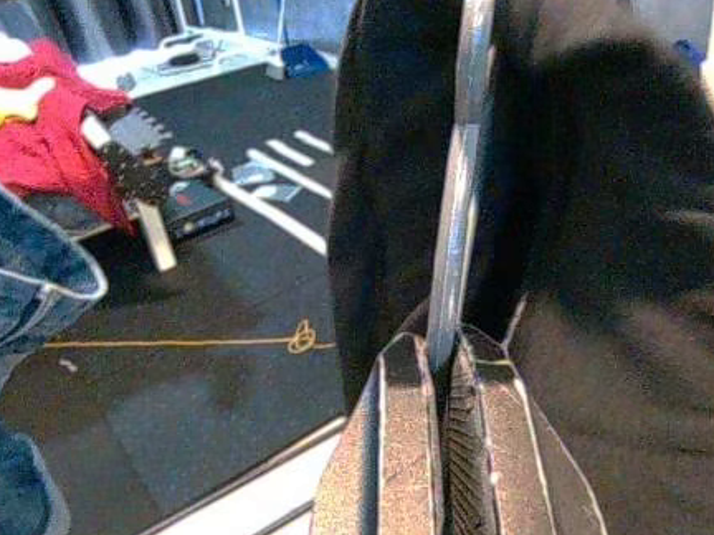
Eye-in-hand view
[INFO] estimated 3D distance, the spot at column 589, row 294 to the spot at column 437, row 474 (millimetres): 57
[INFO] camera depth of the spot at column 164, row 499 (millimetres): 1116
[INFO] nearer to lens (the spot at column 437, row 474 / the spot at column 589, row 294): spot at column 437, row 474
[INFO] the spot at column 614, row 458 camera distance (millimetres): 112
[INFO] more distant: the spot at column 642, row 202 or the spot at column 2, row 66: spot at column 2, row 66
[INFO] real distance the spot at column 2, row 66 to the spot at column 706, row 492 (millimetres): 1856
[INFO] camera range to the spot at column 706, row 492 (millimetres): 104
